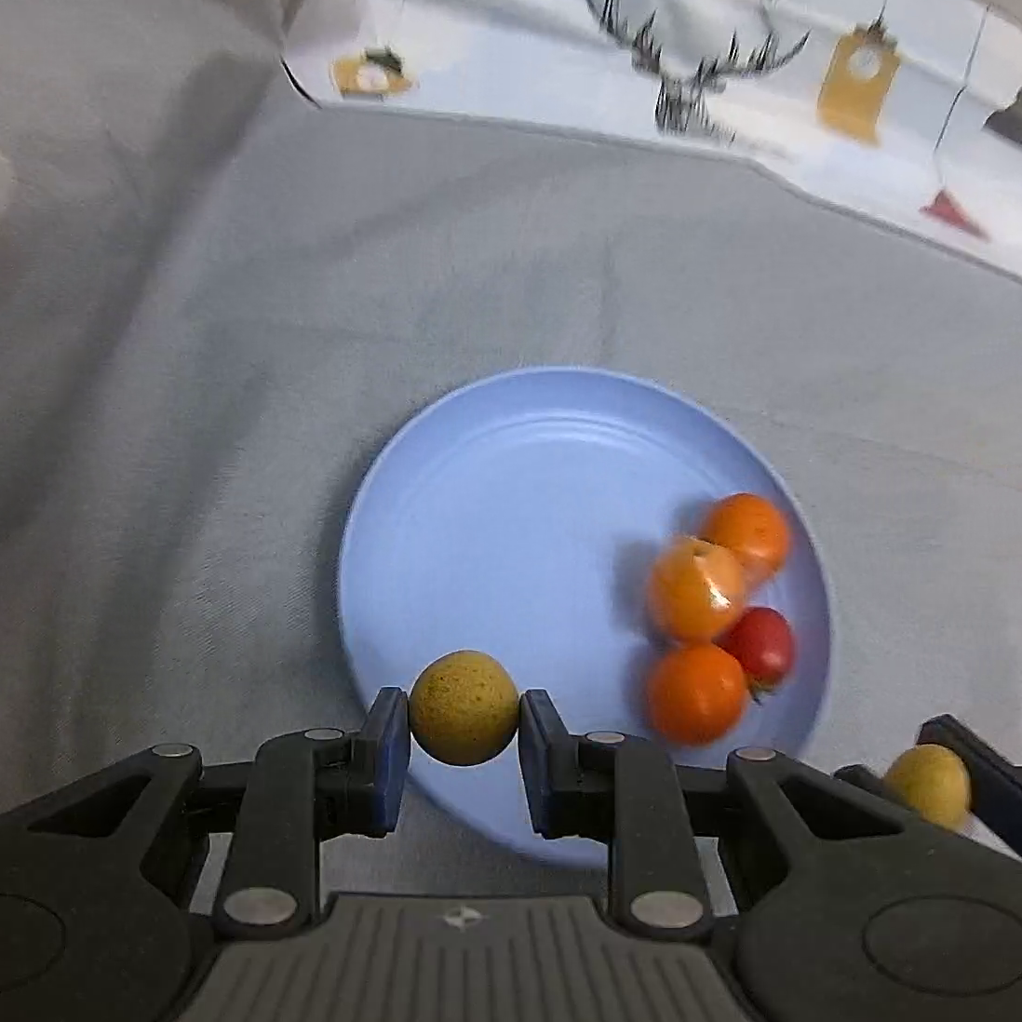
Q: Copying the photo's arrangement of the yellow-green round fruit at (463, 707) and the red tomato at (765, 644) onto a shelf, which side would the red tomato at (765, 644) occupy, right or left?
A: right
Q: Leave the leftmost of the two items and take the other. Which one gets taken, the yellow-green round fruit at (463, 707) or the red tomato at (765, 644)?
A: the red tomato
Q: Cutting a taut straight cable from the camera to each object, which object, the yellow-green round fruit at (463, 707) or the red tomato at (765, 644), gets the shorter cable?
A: the yellow-green round fruit
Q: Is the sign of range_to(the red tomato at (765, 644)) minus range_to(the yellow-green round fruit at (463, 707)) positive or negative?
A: positive
